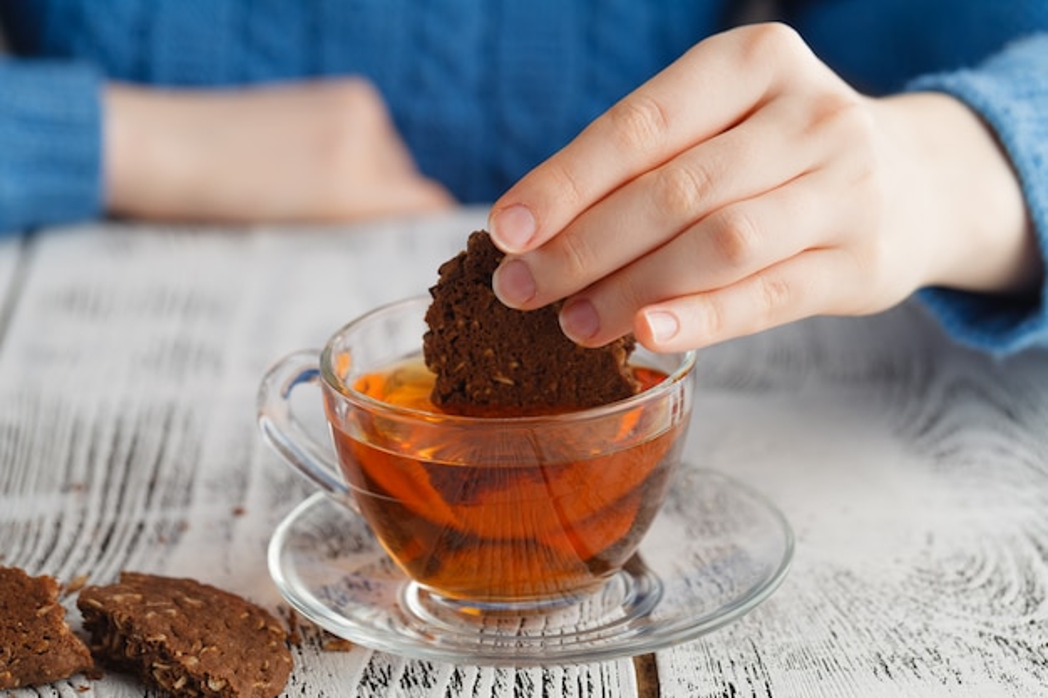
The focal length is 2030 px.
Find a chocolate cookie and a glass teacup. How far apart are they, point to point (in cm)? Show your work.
Chocolate cookie: at (511, 349), depth ~ 53.6 cm
Glass teacup: at (482, 467), depth ~ 51.6 cm
Gap across the image ~ 3.1 cm
Depth gap = 53.6 - 51.6 = 2.0 cm
Total distance = sqrt(gap across the image**2 + depth gap**2) = sqrt(3.1**2 + 2.0**2) = 3.7 cm
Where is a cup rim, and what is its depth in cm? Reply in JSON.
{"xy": [488, 422], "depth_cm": 50.8}
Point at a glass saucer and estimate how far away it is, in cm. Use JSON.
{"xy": [611, 621], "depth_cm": 53.7}
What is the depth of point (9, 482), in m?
0.64
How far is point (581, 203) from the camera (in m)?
0.53
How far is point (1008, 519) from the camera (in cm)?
60.1
